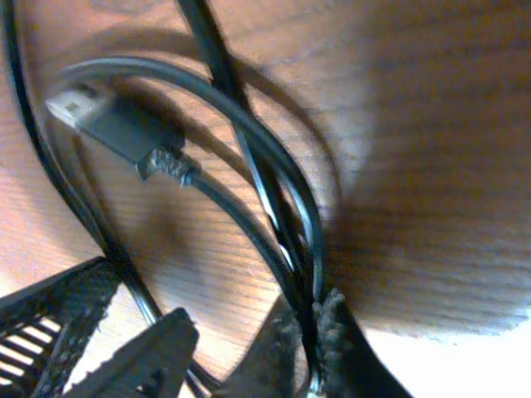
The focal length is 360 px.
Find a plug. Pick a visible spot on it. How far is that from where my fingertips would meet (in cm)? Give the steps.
Where the fingertips would meet: pixel (311, 329), depth ~ 9.5 cm
Plug: pixel (87, 106), depth ~ 9.2 cm
Ahead = object depth - fingertip depth = 9.2 - 9.5 = -0.3 cm
Right of the fingertips ~ -5.8 cm
Down from the fingertips ~ -5.8 cm
Distance = sqrt(ahead**2 + right**2 + down**2) = sqrt((-0.3)**2 + (-5.8)**2 + (-5.8)**2) = 8.2 cm
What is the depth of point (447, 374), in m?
0.085
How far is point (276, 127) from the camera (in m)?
0.075
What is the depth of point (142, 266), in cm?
14.1
